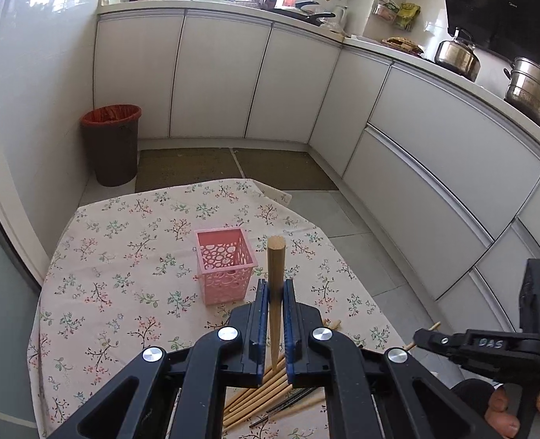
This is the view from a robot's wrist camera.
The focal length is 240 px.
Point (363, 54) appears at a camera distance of 899 mm.
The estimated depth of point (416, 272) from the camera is 796 mm.
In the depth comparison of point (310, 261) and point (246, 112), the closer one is point (310, 261).
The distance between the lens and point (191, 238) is 457 mm.
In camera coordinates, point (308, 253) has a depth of 501 mm.
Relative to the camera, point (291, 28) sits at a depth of 891 mm.
